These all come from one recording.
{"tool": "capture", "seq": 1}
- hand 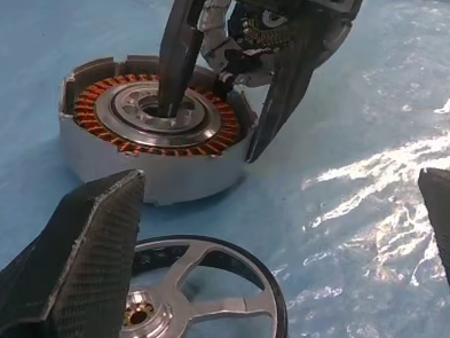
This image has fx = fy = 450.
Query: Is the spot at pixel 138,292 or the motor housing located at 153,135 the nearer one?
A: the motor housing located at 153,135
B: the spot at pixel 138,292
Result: B
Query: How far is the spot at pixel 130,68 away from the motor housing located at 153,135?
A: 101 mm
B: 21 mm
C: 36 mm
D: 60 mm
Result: D
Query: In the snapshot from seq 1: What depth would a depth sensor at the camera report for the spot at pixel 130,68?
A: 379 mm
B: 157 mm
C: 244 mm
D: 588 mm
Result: C
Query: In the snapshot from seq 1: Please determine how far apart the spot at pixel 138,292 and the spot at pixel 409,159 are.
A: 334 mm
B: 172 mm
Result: B
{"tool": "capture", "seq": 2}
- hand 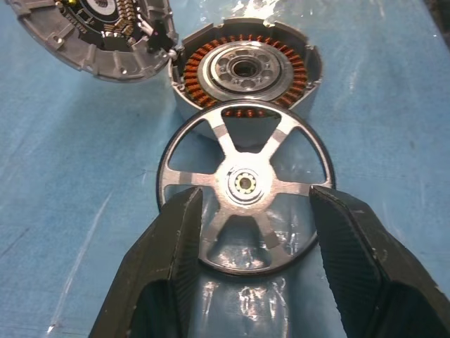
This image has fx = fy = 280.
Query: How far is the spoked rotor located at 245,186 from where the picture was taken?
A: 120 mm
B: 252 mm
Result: A
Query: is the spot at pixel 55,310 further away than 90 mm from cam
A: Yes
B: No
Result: A
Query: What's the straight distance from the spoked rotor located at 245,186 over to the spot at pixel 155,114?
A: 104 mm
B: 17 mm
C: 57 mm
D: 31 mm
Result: A
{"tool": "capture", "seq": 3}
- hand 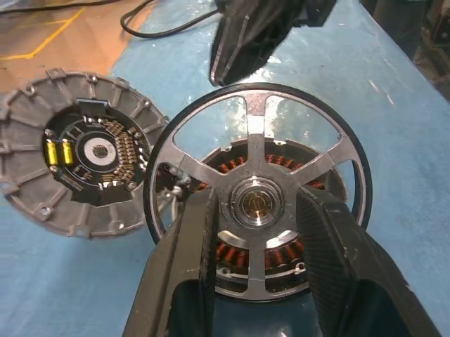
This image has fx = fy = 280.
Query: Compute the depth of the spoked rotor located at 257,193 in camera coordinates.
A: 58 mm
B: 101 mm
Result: B
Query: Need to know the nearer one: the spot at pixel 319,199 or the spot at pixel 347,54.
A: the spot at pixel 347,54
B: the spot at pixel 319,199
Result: B
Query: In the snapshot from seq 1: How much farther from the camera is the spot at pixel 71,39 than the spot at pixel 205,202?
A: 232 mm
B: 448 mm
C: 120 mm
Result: C
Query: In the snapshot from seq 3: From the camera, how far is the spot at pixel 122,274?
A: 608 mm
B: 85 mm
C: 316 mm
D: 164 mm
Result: D
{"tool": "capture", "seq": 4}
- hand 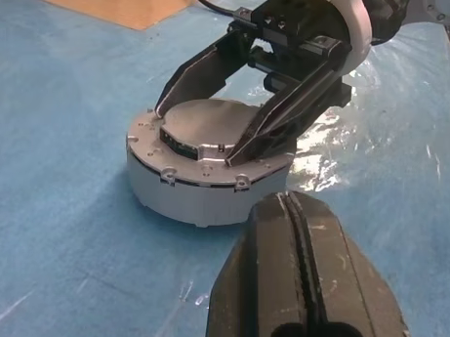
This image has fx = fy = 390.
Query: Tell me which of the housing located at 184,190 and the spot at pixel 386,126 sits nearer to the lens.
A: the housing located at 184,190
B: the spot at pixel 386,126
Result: A
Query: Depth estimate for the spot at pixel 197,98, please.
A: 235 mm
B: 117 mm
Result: A
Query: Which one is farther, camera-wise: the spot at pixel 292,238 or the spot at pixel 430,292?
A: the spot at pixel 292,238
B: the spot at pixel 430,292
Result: B
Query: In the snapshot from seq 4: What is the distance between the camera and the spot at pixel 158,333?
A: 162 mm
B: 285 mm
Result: A
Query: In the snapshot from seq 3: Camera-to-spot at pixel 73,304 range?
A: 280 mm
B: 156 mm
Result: B
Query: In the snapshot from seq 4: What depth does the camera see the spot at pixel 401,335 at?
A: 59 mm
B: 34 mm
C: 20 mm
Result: A
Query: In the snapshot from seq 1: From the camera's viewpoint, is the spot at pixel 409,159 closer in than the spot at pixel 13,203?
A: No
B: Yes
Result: A
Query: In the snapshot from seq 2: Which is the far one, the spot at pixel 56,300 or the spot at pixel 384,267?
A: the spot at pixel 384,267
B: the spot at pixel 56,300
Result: B
